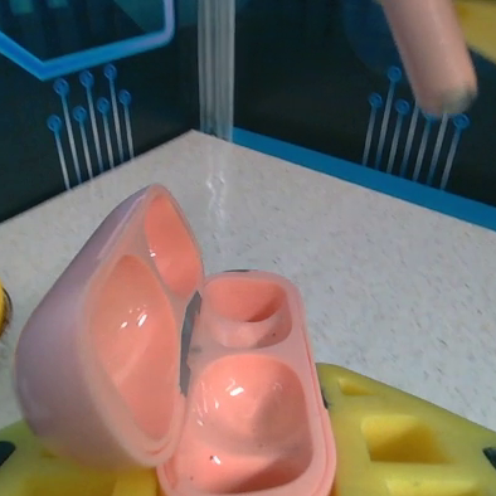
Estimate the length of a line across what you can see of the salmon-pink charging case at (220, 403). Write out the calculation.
Physical size ≈ 4.1 cm
Endpoints: (56, 281), (330, 486)
Size in pixels = √((330 − 56)² + (486 − 281)²) = 342 px
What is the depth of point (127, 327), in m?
0.07
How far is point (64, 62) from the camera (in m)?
0.56
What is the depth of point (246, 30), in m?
0.71
